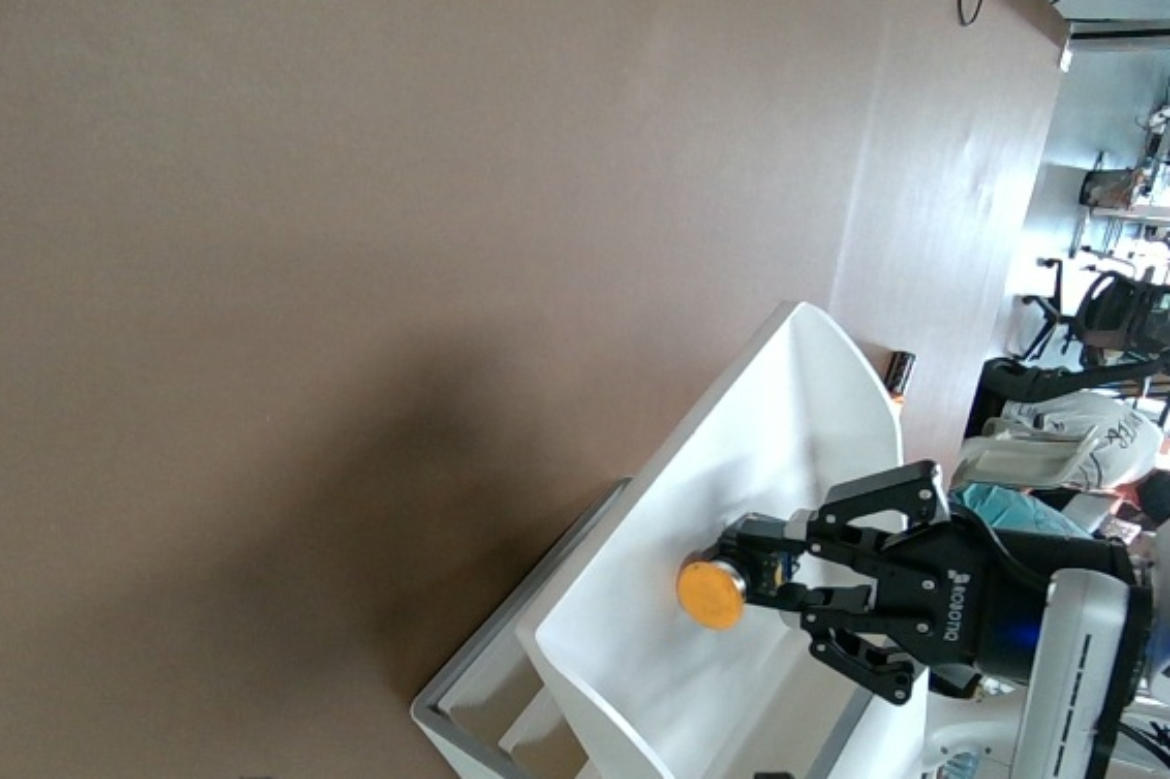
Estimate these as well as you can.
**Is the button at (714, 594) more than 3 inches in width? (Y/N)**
N

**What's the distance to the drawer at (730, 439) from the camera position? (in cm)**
43.3

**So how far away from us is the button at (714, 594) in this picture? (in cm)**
42.0

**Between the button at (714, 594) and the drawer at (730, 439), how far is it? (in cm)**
8.4

